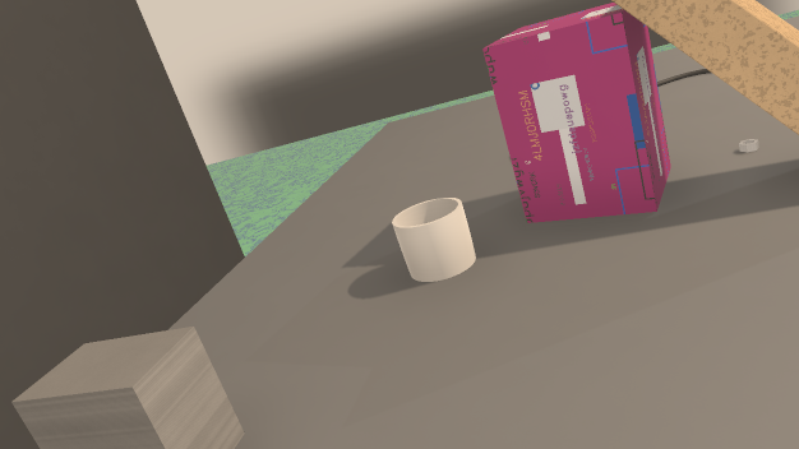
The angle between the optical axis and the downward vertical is 71°.
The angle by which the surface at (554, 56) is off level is 90°.
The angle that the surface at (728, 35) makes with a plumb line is 0°.
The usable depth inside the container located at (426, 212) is 0.03 meters.
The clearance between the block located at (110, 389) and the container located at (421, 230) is 0.13 meters.
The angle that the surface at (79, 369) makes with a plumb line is 90°.
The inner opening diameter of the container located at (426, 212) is 0.04 meters.
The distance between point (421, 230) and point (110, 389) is 0.17 meters.
